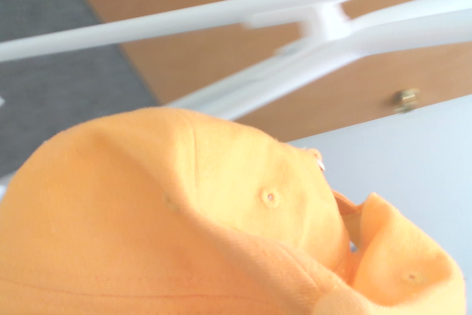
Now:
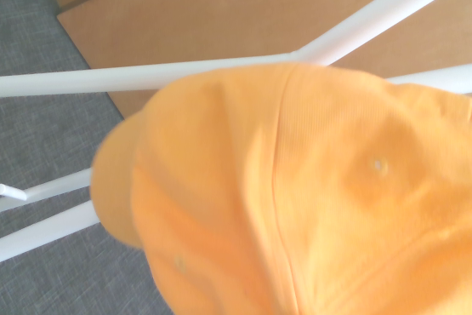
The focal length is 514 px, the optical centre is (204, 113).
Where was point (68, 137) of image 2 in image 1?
[103, 111]
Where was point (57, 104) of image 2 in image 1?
[90, 79]
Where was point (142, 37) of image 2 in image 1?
[168, 7]
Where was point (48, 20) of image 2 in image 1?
out of view
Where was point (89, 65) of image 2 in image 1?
hidden
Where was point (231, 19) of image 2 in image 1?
out of view
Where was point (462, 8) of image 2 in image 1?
out of view
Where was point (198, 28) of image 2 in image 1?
out of view
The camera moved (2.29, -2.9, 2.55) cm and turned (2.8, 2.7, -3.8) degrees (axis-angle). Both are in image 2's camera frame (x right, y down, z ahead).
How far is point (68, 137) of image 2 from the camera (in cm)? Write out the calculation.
Match in image 1: (103, 111)
Lens distortion: small
Corrected for the turn = (103, 111) rotated by (-2.8, -2.7, 3.8) degrees = (77, 129)
Disparity in x = 77 - 68 = 9 px, too small to triangulate
Estimated depth ≈ 179.3 cm
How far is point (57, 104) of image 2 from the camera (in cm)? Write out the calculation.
Match in image 1: (90, 79)
Lens distortion: small
Corrected for the turn = (90, 79) rotated by (-2.8, -2.7, 3.8) degrees = (66, 96)
Disparity in x = 66 - 57 = 9 px, too small to triangulate
Estimated depth ≈ 178.5 cm
